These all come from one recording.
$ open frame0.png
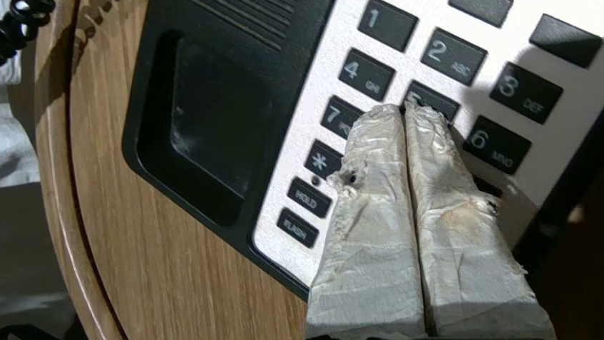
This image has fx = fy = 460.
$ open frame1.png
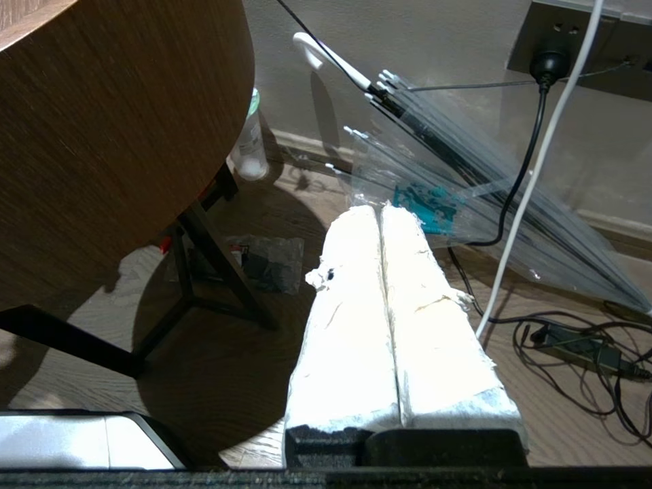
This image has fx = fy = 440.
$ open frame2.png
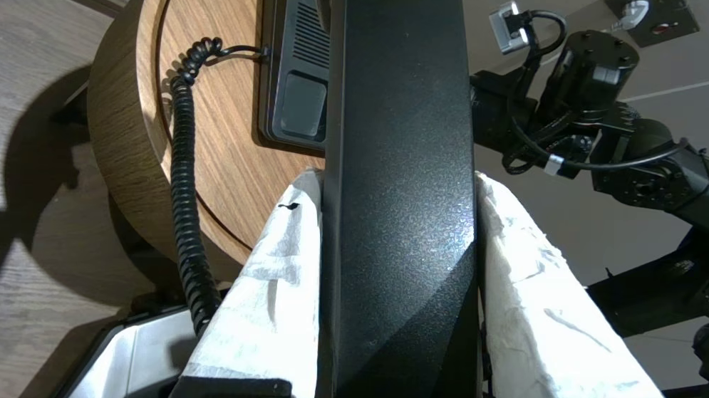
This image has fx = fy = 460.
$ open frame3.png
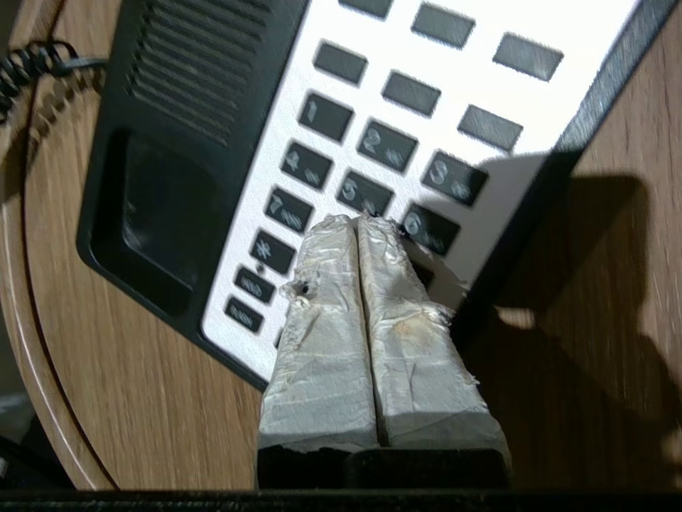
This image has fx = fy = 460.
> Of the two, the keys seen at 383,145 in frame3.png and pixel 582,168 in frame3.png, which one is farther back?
pixel 582,168 in frame3.png
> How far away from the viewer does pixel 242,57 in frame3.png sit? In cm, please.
12.9 cm
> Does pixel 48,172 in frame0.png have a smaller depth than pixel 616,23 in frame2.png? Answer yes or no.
yes
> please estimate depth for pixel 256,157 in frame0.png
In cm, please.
14.8 cm
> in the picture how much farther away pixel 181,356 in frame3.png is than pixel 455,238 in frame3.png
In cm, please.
8.0 cm
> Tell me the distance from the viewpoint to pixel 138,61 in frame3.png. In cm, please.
14.3 cm
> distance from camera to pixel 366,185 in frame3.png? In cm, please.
12.4 cm
